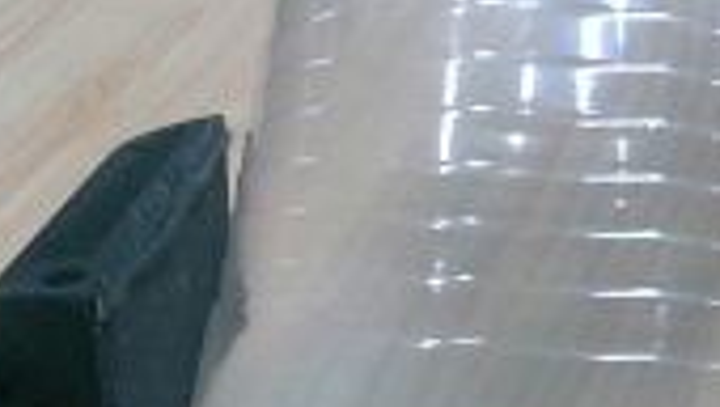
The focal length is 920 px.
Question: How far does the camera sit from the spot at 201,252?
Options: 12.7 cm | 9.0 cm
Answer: 9.0 cm

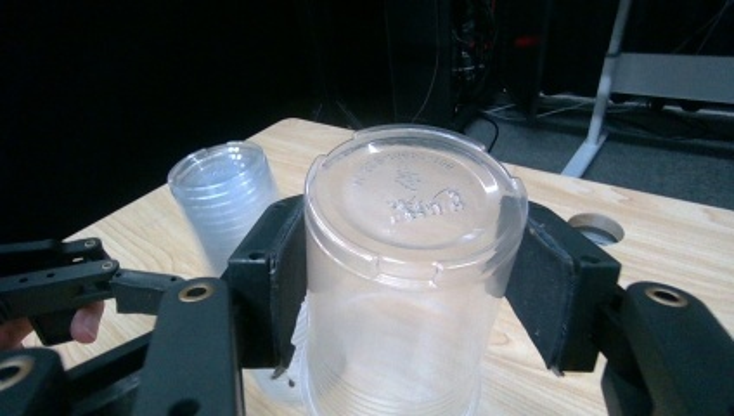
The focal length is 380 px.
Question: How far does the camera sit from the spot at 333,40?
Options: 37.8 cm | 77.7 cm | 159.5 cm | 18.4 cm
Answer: 159.5 cm

